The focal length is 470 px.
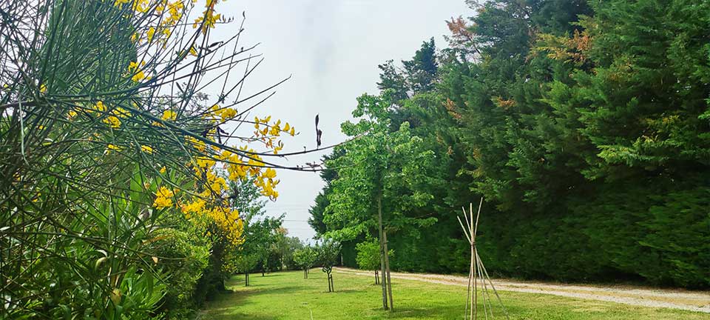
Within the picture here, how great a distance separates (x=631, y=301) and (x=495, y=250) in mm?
6518

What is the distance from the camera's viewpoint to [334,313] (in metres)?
8.73

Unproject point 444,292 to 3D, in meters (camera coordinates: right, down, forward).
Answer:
(2.13, 3.15, 11.23)

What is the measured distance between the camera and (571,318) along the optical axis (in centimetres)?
665

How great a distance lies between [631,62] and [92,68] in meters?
10.6

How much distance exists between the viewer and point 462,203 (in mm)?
16125

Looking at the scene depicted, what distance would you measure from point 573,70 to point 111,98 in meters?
12.6

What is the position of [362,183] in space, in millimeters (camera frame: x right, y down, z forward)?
(133, 440, 8953)

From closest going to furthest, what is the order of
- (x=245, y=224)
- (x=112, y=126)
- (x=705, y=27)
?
(x=112, y=126), (x=705, y=27), (x=245, y=224)

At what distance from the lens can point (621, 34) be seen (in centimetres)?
1008

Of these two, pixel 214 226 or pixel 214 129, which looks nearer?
pixel 214 129

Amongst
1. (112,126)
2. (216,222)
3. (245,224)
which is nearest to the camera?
(112,126)

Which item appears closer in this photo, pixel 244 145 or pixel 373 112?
pixel 244 145

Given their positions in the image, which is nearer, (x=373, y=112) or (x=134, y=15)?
(x=134, y=15)

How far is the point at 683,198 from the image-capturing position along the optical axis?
935 cm

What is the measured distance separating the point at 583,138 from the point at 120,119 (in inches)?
459

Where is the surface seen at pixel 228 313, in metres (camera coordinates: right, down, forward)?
(-2.44, 2.95, 9.11)

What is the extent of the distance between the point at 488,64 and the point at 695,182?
7473mm

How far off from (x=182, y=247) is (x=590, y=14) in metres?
13.1

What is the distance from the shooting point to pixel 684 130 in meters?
8.88

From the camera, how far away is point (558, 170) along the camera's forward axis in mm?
12258

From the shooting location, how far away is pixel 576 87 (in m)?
11.4

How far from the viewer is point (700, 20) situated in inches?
329
